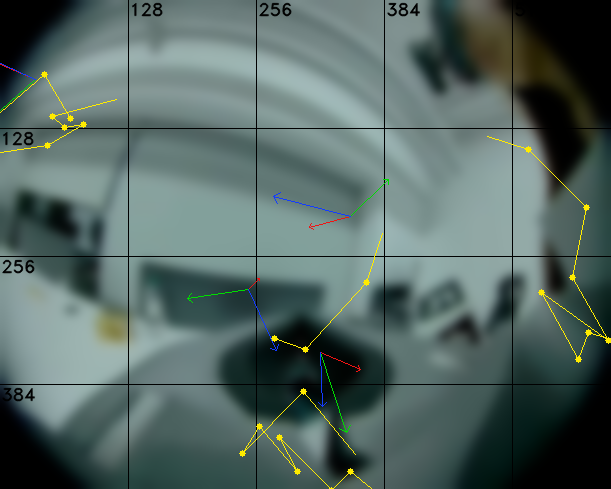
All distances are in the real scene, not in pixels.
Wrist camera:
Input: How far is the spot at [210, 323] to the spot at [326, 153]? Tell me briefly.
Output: About 112.1 cm.
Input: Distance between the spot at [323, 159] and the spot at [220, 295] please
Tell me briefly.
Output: Around 100.3 cm.
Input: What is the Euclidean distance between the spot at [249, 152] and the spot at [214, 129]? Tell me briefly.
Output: Roughly 27.9 cm in a straight line.
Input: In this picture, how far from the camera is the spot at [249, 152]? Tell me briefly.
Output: Depth: 82.3 cm.
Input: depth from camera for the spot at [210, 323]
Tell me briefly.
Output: Around 48.6 cm.
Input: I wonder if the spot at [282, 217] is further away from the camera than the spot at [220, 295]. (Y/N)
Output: Y.
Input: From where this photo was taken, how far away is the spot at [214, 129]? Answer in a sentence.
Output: I'd estimate 67.8 cm.
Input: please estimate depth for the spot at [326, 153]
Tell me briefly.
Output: 84.7 cm, roughly.
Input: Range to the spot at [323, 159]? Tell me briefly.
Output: About 91.0 cm.
